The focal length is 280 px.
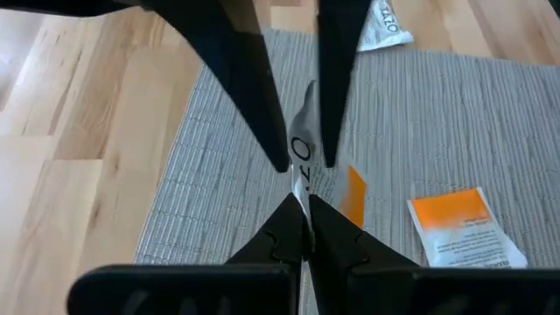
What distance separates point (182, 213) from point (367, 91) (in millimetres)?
186

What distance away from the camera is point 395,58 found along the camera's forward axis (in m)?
0.27

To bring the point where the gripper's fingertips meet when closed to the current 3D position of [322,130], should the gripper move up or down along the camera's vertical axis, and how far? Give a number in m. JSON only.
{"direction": "up", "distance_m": 0.029}

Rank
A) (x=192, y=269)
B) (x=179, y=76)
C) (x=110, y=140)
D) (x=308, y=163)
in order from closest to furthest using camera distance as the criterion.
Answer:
(x=192, y=269), (x=308, y=163), (x=110, y=140), (x=179, y=76)

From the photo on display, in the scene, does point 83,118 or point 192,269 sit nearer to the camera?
point 192,269

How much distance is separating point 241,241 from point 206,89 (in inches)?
5.31

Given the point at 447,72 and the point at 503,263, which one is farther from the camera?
the point at 447,72

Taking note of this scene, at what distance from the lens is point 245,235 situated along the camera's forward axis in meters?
0.20

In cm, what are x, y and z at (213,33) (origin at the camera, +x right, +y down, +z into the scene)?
(-2.0, -3.8, 8.4)

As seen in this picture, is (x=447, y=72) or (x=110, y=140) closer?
(x=110, y=140)

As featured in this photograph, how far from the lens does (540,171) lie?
227 millimetres

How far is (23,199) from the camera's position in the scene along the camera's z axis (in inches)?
7.94

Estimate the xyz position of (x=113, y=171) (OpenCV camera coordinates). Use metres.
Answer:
(-0.128, 0.009, 0.214)

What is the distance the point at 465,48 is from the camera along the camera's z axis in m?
0.28

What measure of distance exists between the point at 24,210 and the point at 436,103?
335 mm

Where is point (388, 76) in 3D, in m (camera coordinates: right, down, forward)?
(0.099, -0.077, 0.262)

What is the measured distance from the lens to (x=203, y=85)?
250 mm

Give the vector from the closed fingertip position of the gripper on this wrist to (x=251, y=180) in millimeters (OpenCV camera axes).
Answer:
(-33, -3, 105)

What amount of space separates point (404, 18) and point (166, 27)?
24.5 centimetres

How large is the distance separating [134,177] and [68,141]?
2.56 inches

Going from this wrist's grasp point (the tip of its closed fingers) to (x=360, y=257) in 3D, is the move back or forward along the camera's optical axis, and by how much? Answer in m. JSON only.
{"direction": "back", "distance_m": 0.048}

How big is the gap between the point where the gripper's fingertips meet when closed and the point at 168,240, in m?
0.13

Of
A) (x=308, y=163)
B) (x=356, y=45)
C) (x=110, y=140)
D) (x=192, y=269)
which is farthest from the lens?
(x=110, y=140)

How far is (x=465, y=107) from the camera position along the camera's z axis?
0.25m

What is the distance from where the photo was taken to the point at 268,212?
205 millimetres

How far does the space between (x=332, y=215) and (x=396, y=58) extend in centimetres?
24.0

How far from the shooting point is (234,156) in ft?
0.73
